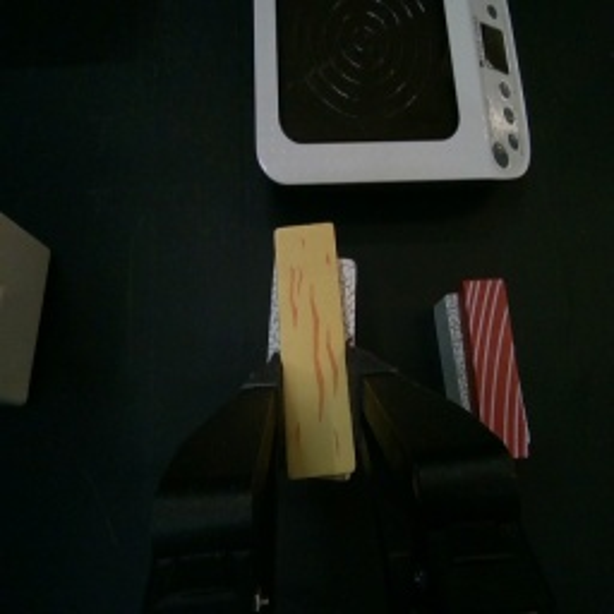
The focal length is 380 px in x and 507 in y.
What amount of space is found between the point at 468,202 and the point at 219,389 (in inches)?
7.32

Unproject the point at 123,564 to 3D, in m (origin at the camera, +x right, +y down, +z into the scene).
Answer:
(-0.099, 0.102, 0.199)

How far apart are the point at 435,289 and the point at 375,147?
77 millimetres

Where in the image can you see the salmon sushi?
[485,363]

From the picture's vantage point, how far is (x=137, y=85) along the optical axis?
0.253m

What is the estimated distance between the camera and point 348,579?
0.204m

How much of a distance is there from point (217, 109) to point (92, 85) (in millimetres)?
85

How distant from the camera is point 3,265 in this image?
18.9 centimetres

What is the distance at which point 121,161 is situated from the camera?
243 mm

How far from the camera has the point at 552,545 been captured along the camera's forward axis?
21.3cm

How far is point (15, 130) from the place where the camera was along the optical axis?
24.3 centimetres

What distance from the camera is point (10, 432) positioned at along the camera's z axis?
0.209 meters

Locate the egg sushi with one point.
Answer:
(312,348)

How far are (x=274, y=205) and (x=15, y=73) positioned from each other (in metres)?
0.188

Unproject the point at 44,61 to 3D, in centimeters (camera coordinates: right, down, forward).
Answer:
(-18.0, -12.7, 25.3)

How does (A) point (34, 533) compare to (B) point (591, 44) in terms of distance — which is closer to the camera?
(A) point (34, 533)

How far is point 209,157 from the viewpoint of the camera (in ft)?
0.810
